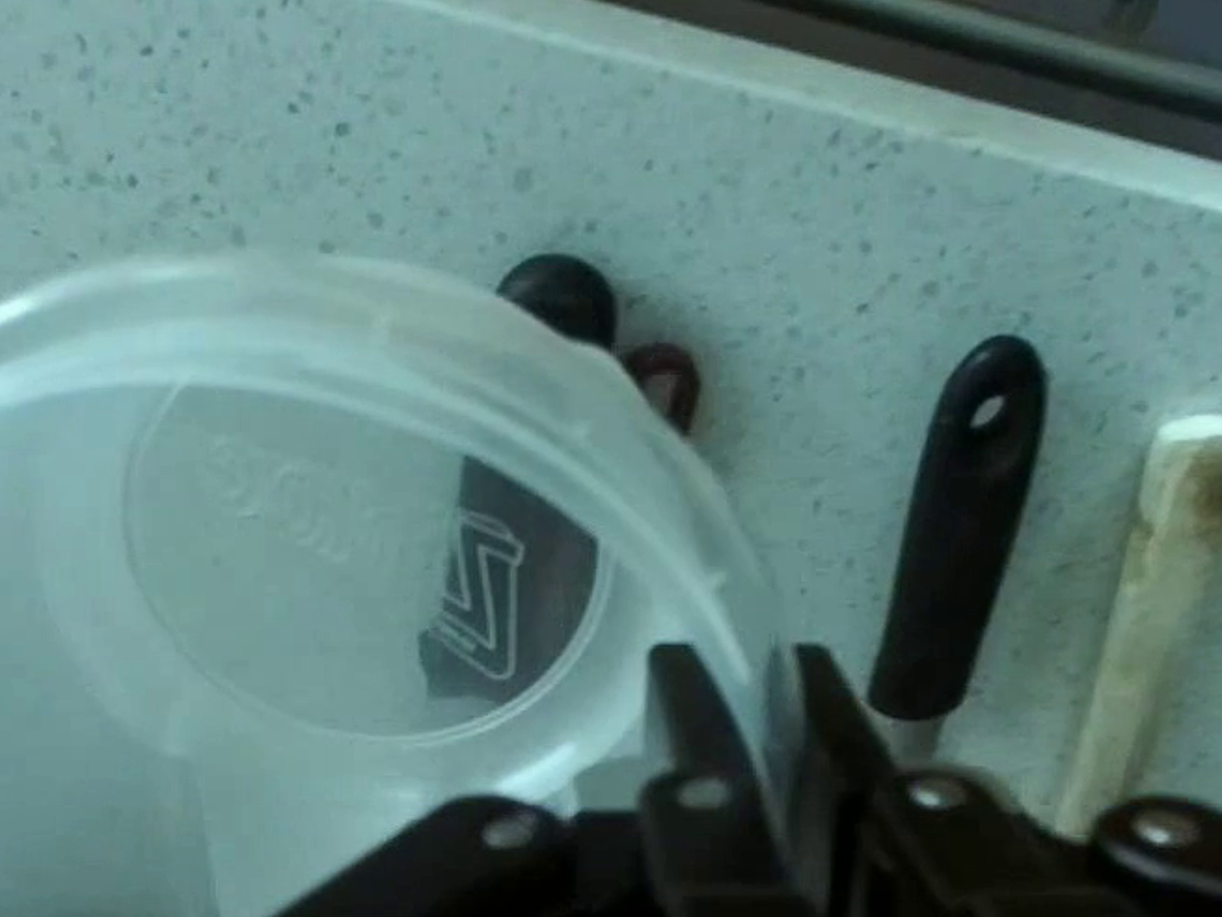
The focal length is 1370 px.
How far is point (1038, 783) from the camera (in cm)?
41.2
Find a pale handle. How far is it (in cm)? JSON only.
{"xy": [1159, 602], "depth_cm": 35.4}
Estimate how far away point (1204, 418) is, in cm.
33.4
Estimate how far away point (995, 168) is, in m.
0.298
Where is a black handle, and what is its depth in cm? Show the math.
Location: (965, 517)
Opposite edges: (906, 516), (1014, 545)
Size in pixels = √((1014 − 906)² + (545 − 516)²) = 112 px
True size ≈ 2.7 cm
Distance from the camera = focal length × true size / size in pixels = 1370 × 2.7 / 112 = 33.0 cm
